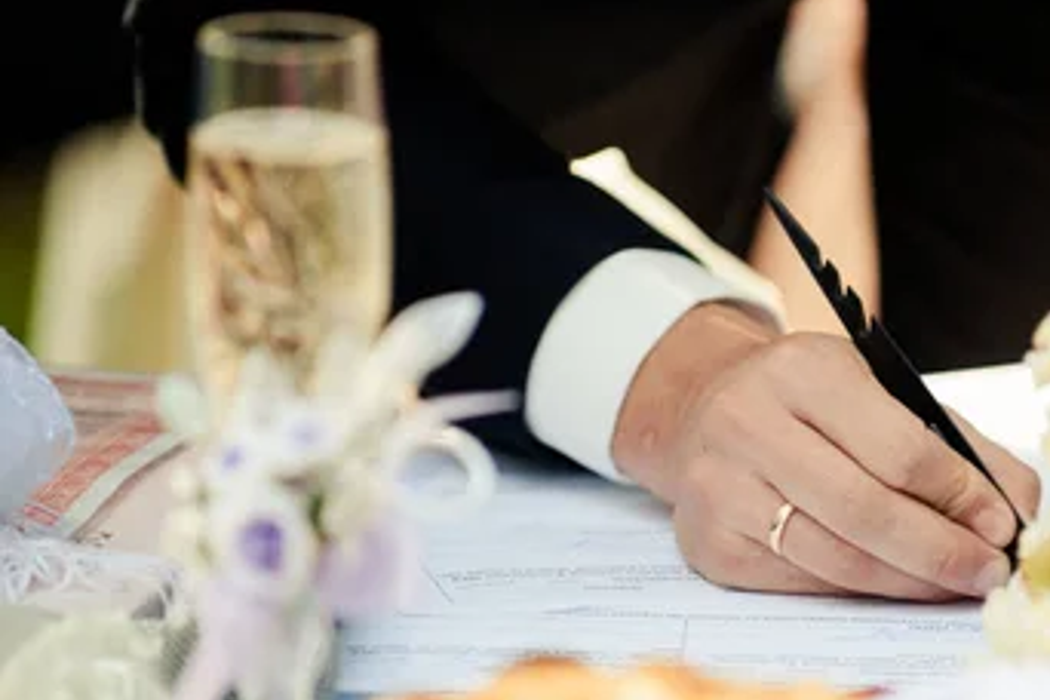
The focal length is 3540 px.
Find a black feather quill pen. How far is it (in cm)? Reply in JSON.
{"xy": [882, 351], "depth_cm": 116.3}
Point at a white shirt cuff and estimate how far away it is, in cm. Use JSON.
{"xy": [612, 345], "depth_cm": 140.8}
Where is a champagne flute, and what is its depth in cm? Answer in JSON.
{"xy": [287, 247], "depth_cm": 88.2}
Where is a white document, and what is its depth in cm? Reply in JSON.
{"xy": [655, 600], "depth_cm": 123.9}
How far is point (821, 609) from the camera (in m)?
1.243
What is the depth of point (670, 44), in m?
1.622
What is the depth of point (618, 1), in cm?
162.4
